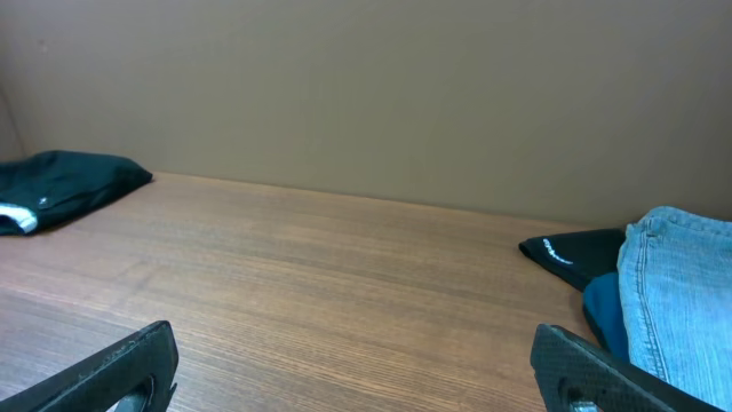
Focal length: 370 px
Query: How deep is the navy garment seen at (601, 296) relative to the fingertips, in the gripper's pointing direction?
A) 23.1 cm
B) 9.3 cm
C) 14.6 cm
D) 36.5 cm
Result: A
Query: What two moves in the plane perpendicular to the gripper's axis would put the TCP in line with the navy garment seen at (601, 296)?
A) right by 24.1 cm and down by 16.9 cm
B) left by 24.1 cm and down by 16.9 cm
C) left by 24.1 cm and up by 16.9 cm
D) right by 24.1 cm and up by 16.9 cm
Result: A
